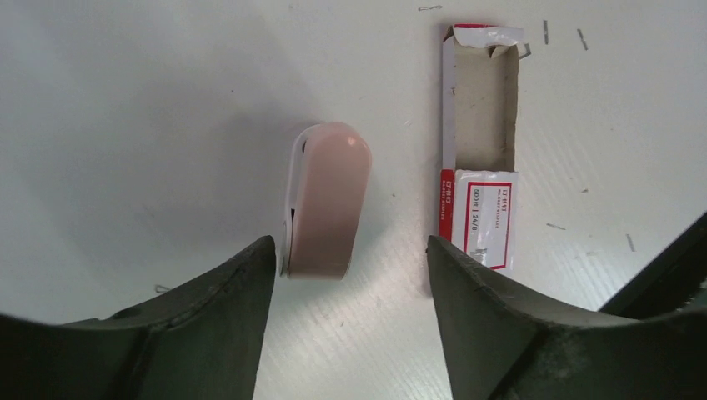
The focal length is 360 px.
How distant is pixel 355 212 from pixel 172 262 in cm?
8.3

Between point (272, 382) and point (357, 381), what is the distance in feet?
0.136

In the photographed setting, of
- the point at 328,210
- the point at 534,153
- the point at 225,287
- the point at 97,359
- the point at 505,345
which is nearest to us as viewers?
the point at 97,359

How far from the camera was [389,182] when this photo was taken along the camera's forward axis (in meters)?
0.173

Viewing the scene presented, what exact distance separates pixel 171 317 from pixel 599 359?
7.1cm

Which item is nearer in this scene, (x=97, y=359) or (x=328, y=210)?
(x=97, y=359)

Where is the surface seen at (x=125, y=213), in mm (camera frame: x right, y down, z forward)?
(-93, 4, 144)

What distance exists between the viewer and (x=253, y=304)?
0.106m

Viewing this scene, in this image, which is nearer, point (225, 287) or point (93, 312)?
point (225, 287)

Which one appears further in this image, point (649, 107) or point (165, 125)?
point (649, 107)

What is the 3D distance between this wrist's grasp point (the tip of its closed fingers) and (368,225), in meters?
0.025

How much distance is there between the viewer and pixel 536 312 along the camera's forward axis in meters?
0.071

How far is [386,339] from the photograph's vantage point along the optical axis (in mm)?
179

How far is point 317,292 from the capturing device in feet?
0.550

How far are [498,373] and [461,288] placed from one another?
0.028 m

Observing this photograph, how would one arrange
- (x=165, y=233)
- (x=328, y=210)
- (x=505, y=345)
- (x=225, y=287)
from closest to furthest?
(x=505, y=345), (x=225, y=287), (x=328, y=210), (x=165, y=233)

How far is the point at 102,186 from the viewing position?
141 millimetres

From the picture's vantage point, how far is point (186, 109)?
14.7cm

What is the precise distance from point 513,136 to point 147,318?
17.2cm

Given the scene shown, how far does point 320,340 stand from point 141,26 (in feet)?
0.504

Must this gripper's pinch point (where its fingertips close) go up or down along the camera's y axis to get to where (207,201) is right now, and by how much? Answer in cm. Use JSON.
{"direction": "up", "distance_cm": 1.8}

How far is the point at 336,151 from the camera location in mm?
118

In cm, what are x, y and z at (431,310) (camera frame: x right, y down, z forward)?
(3.9, 5.5, 18.5)

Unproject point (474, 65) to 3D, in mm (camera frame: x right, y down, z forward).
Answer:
(59, -69, 180)

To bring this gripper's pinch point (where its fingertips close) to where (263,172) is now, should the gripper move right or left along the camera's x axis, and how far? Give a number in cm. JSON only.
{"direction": "left", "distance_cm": 3.8}

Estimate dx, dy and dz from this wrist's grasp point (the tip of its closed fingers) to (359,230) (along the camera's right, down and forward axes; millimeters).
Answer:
(4, -4, 21)

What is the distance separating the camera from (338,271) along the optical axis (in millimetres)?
136
